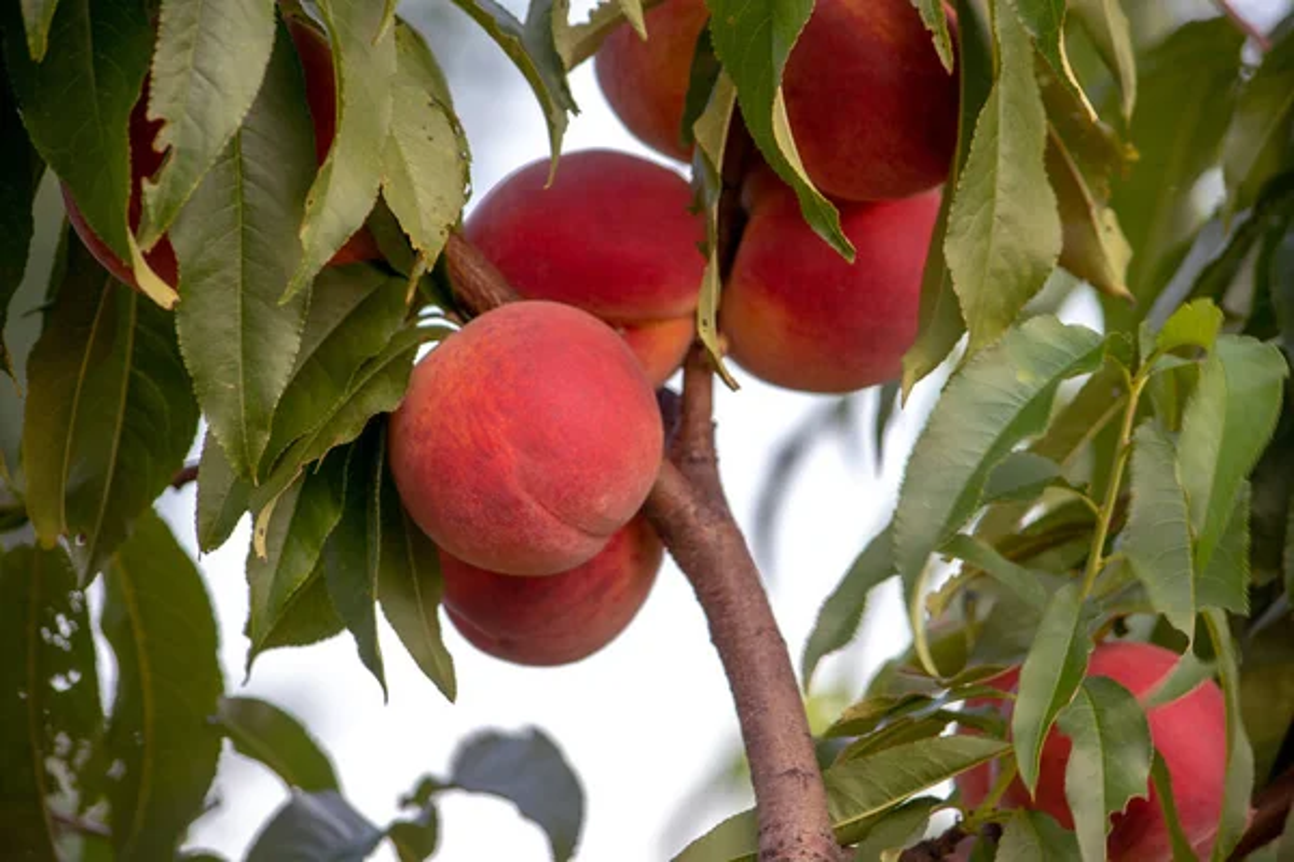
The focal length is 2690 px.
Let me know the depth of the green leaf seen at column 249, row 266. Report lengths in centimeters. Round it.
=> 64
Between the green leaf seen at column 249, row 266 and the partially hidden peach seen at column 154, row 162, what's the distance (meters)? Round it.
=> 0.06
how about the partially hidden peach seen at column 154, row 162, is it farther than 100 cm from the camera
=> no
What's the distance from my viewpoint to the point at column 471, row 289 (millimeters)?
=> 735
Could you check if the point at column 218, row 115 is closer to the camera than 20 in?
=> no
